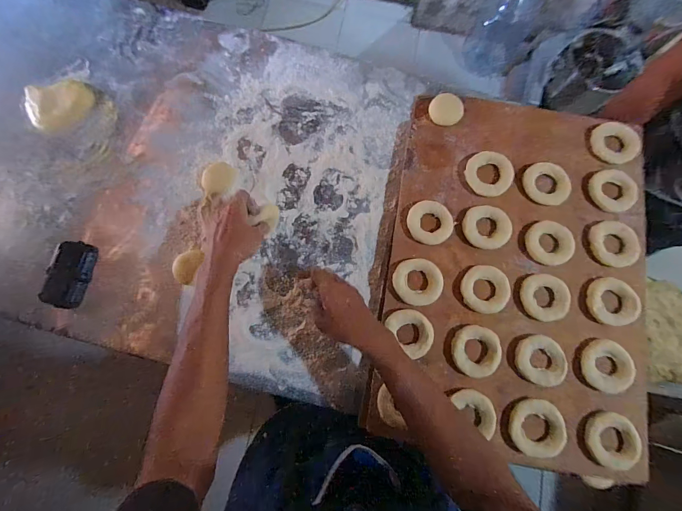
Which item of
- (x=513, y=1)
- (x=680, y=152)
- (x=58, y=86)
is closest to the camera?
(x=58, y=86)

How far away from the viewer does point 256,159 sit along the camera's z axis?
1.985 ft

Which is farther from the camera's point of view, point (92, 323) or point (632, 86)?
point (632, 86)

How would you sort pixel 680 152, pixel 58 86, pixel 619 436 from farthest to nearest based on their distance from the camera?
pixel 680 152
pixel 58 86
pixel 619 436

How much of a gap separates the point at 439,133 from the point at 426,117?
4.1cm

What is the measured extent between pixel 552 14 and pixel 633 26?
12.63 inches

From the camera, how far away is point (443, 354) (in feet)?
1.728

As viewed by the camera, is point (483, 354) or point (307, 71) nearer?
point (483, 354)

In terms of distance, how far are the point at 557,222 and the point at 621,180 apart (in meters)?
0.137

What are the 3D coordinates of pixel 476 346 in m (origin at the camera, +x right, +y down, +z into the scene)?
(0.211, 0.141, 0.517)

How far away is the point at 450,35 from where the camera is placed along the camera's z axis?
1686 millimetres

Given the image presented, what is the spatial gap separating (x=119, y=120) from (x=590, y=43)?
72.23 inches

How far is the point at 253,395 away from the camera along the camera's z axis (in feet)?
1.696

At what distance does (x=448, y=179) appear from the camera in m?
0.585

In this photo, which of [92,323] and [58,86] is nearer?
[92,323]

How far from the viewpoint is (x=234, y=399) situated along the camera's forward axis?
504 mm

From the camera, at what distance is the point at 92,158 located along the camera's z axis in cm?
58.5

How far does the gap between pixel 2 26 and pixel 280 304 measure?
0.765 meters

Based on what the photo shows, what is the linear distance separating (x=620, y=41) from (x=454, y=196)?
56.59 inches

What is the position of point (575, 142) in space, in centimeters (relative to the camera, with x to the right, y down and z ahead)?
(42.3, -20.5, 60.2)

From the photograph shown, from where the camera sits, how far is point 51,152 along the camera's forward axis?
584 mm

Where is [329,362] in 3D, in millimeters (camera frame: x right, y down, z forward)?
(-18, 174, 541)

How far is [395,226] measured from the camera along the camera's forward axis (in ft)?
1.864
